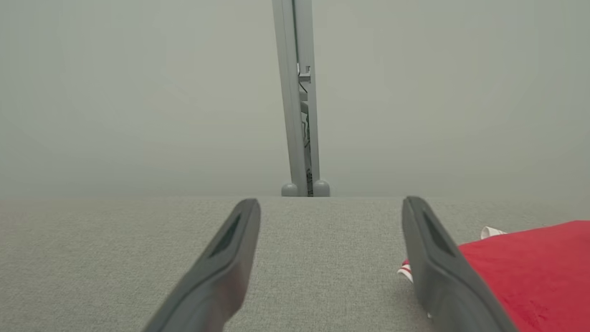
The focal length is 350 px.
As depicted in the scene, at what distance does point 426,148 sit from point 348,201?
33.8cm

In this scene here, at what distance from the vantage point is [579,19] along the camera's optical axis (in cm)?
59.6

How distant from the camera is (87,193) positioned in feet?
2.978

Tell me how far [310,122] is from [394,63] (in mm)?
212

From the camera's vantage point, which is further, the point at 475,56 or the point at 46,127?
the point at 46,127

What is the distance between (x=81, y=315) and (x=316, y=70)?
22.17 inches

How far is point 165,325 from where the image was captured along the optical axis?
68mm

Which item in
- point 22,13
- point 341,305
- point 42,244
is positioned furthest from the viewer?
point 22,13

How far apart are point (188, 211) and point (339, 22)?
44.6 centimetres

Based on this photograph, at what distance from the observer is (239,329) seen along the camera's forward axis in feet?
0.975

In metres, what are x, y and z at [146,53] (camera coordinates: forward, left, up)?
(0.749, 0.299, 0.229)

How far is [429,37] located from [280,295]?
561 millimetres

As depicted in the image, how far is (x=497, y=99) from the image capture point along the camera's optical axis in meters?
0.676

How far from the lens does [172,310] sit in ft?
0.233

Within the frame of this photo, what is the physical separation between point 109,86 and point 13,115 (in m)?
0.258

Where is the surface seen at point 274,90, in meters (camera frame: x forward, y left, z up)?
(0.742, 0.042, 0.157)

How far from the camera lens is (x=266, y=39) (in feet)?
2.312

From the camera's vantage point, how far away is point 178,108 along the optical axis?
2.580 feet

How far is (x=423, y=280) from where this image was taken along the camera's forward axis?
84mm

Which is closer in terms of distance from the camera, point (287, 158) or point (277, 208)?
point (277, 208)

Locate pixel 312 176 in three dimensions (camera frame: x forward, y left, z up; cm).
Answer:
(82.0, -4.0, -2.3)

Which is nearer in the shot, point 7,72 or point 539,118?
point 539,118

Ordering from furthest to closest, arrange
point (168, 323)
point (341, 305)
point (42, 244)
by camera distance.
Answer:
point (42, 244) > point (341, 305) > point (168, 323)
